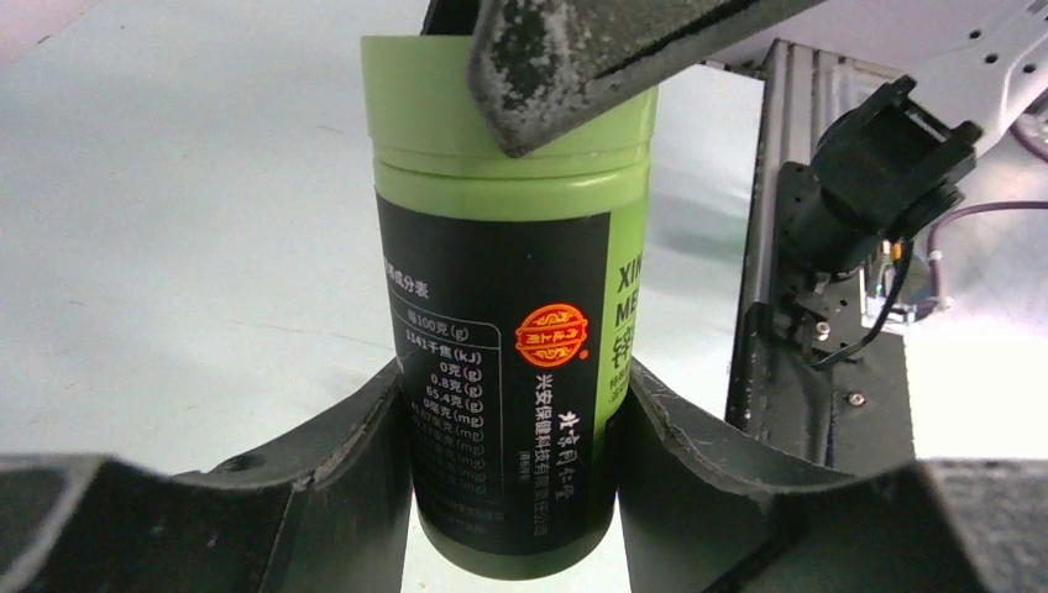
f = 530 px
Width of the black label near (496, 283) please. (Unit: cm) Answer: Roughly 4.0 centimeters.
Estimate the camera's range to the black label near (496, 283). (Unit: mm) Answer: That's 92 millimeters.
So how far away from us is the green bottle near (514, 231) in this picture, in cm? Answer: Roughly 8.7 centimeters.
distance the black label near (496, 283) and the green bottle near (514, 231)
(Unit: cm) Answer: Around 1.0 centimeters.
